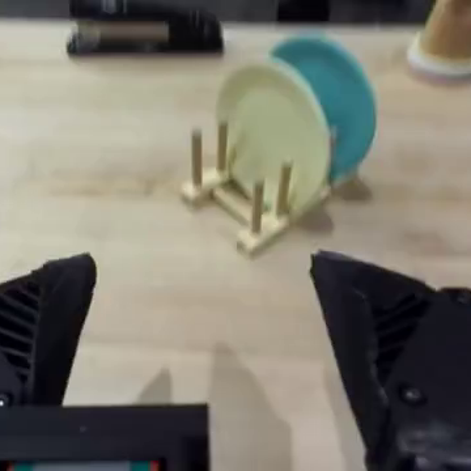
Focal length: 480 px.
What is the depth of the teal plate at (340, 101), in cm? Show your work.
Physical size ~ 9.8 cm
Edge pixels: (306, 37), (362, 159)
Size in pixels = sqrt((362 - 306)**2 + (159 - 37)**2) = 134 px
Depth = focal length * physical size / size in pixels = 480 * 9.8 / 134 = 35.1 cm
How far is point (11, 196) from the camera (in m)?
0.412
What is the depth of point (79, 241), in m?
0.376
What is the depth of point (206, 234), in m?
0.376
